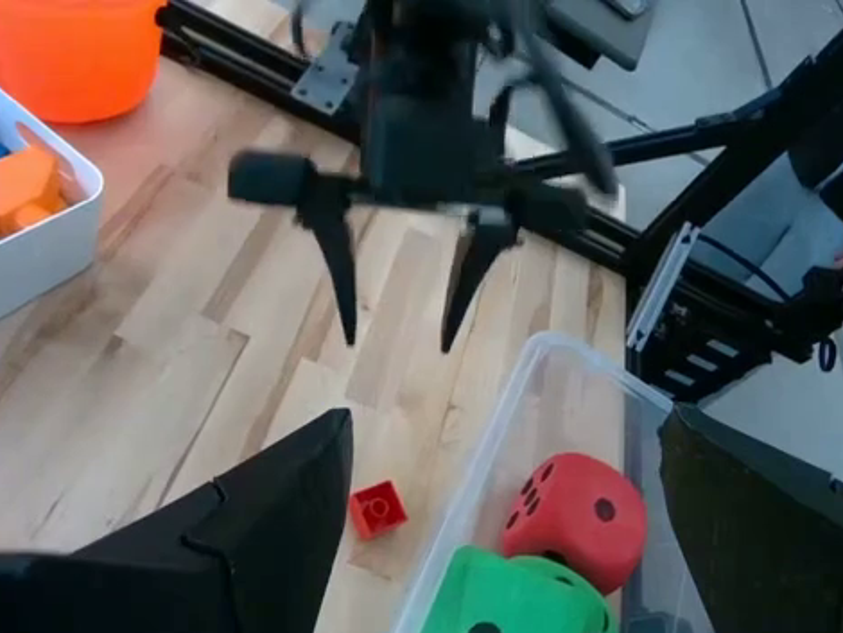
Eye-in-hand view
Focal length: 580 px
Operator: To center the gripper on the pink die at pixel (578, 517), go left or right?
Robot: right
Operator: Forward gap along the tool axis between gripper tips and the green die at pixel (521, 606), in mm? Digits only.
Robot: 129
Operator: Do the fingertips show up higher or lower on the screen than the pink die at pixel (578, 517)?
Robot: higher
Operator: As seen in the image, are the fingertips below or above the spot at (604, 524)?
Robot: above
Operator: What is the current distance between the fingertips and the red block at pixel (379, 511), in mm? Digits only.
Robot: 344
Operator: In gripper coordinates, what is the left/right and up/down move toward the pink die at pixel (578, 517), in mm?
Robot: 78 right and 209 down
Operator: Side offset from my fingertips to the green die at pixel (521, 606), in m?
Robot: 0.024 right
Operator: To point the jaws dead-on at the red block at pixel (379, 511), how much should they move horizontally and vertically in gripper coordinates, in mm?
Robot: 64 left and 217 down
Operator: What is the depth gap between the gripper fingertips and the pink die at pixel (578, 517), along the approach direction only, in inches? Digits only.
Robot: 9.5
